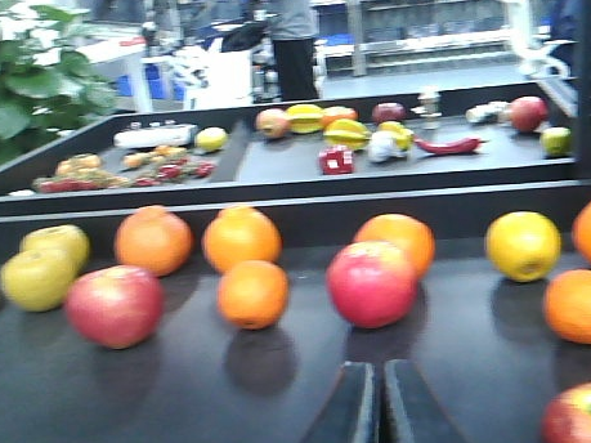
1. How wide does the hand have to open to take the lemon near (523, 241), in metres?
Close to 0.088 m.
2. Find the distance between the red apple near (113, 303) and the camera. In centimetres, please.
Close to 66.4 cm.
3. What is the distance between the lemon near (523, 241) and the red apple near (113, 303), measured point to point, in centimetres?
44.5 cm
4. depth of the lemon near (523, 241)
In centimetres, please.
It's 71.8 cm away.
